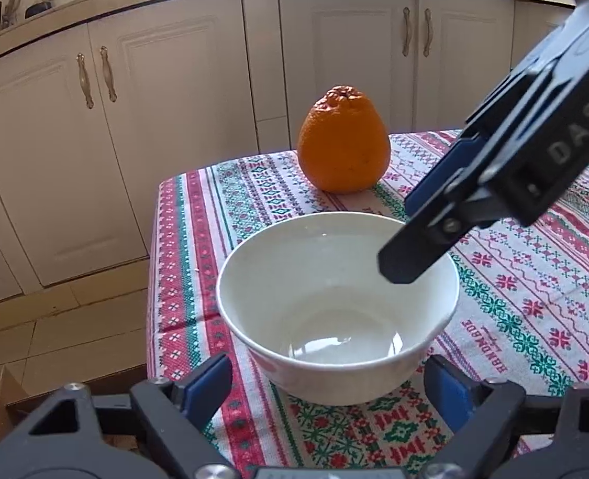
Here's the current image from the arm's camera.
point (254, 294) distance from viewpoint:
18.4 centimeters
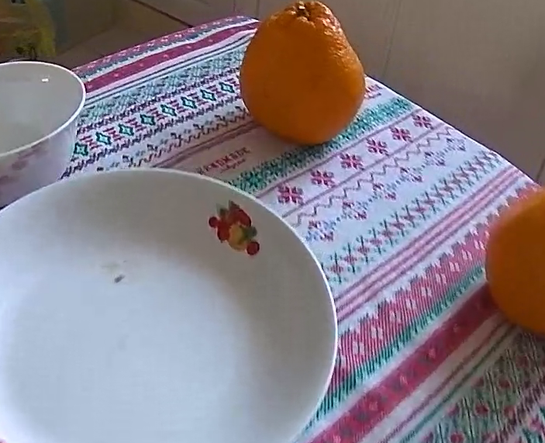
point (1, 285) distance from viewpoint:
26.1 centimeters
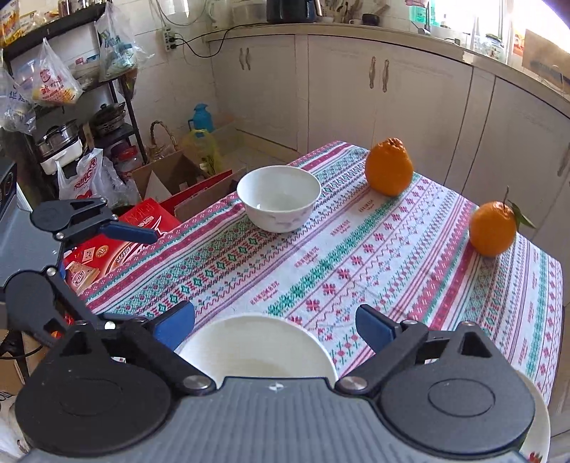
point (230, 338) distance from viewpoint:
19.5 centimeters
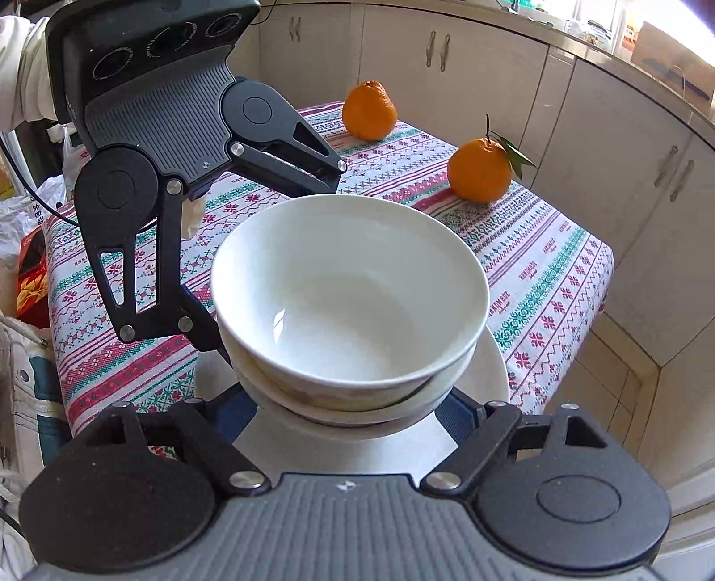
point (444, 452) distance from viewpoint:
17.8 centimeters
